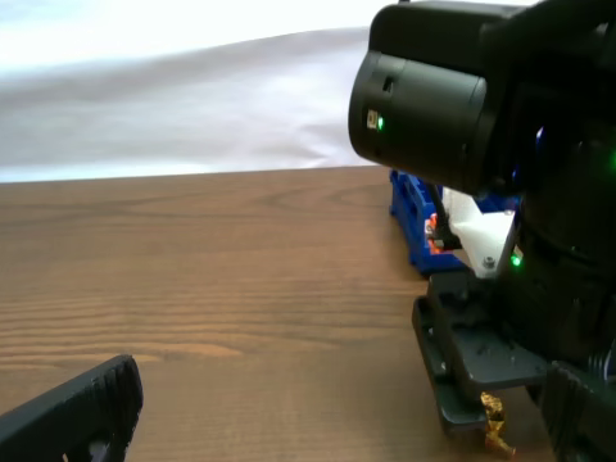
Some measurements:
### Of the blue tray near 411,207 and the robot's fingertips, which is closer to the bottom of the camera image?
the robot's fingertips

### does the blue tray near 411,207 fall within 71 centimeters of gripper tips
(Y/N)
Y

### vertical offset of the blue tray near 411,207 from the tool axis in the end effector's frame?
8.1 centimeters down

